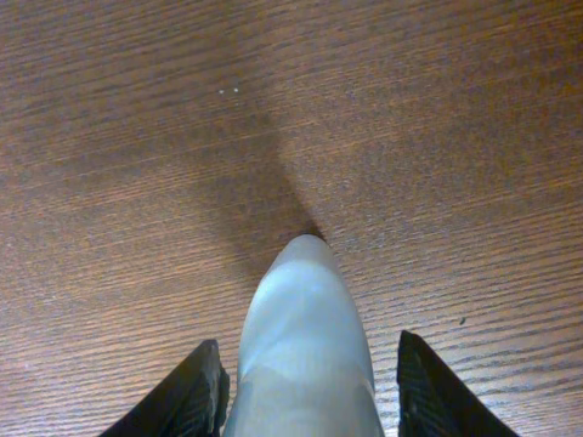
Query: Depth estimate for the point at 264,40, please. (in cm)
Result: About 18.1 centimetres from the camera.
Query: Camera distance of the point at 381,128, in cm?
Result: 18.0 centimetres or so.
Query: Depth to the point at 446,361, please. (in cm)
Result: About 18.2 centimetres from the camera.
